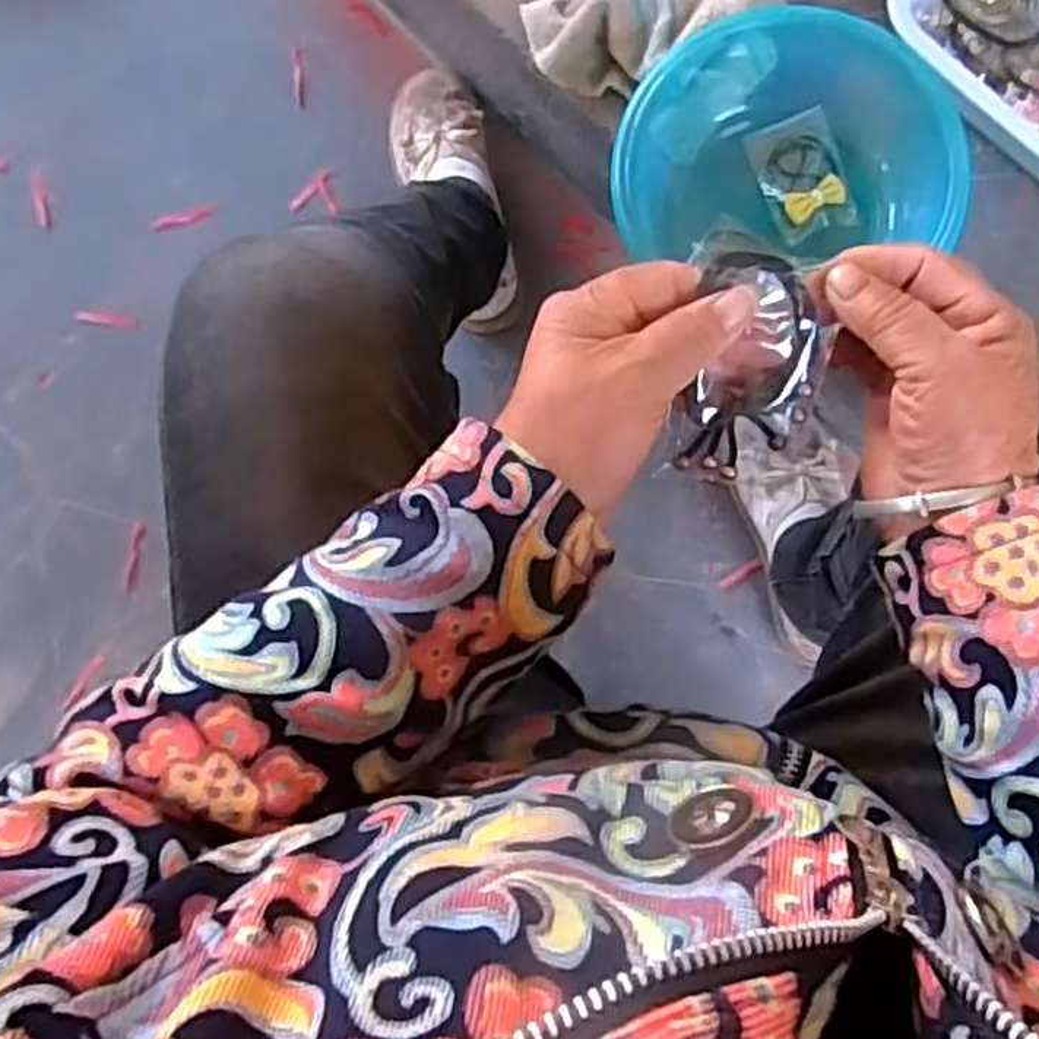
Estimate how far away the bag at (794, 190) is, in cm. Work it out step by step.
Edge pixels: (756, 130), (807, 255)
True span ≈ 9.7 cm
Apparent span = √((807 - 756)² + (255 - 130)²) = 135 px
Focal length ≈ 950 px
Depth = focal length · true span / apparent span = 950 · 9.7 / 135 = 68.3 cm
